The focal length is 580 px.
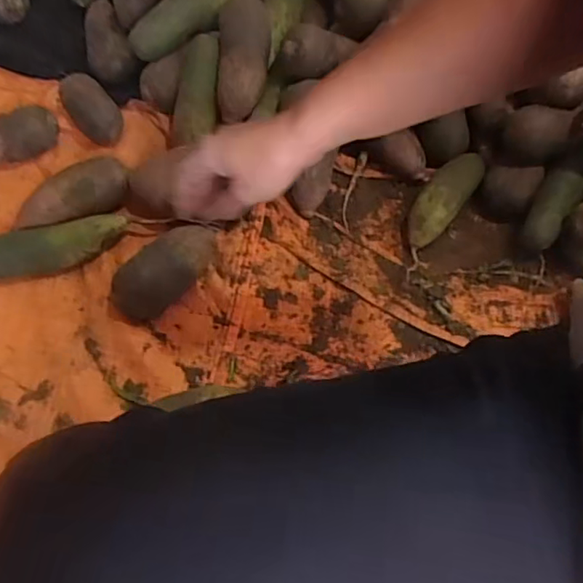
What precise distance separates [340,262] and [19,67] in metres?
0.584

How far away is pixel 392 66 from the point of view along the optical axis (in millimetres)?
355

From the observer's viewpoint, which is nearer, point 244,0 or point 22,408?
point 22,408

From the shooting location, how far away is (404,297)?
2.376 feet

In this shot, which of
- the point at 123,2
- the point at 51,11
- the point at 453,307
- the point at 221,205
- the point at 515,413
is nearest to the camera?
the point at 515,413

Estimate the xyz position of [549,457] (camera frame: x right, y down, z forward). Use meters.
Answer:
(0.123, 0.079, 0.276)

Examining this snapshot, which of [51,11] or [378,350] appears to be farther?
[51,11]

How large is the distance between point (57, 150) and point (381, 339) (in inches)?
20.08

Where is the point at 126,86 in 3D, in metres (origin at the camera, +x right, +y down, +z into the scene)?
(-0.238, -0.297, 0.839)

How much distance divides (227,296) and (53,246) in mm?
216

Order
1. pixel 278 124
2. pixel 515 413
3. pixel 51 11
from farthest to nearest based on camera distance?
1. pixel 51 11
2. pixel 278 124
3. pixel 515 413

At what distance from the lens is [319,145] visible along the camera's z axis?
406 mm

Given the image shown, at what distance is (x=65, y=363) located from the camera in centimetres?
66.8

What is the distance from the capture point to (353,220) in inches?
30.60

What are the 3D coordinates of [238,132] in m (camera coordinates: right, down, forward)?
(-0.039, -0.117, 0.426)

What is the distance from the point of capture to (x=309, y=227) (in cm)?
76.9

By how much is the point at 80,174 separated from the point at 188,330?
236 mm

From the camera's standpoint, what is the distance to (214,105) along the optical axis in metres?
0.770

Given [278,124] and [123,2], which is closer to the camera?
[278,124]

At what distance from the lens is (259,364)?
0.678 metres

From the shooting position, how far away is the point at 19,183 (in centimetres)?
77.4

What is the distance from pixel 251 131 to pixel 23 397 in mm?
427

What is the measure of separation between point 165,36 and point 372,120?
0.501 m
